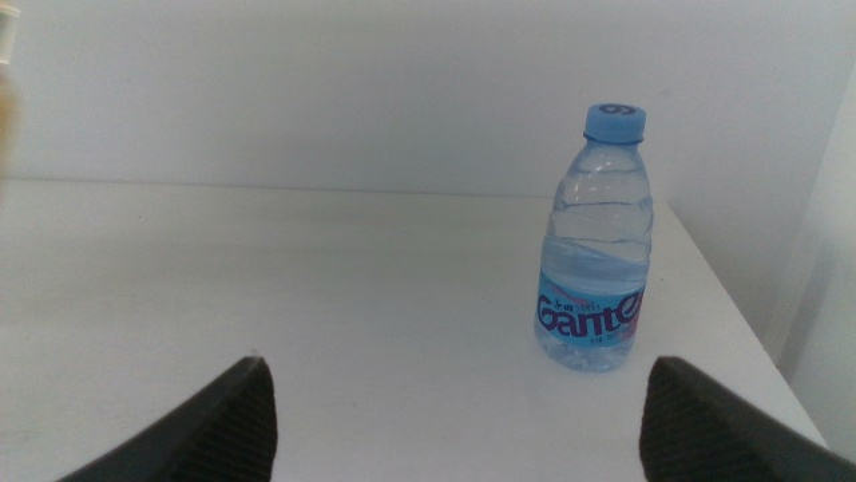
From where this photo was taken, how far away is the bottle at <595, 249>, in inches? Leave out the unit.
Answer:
13.9
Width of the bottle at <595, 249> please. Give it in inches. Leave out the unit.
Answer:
2.4
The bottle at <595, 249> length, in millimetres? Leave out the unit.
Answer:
165
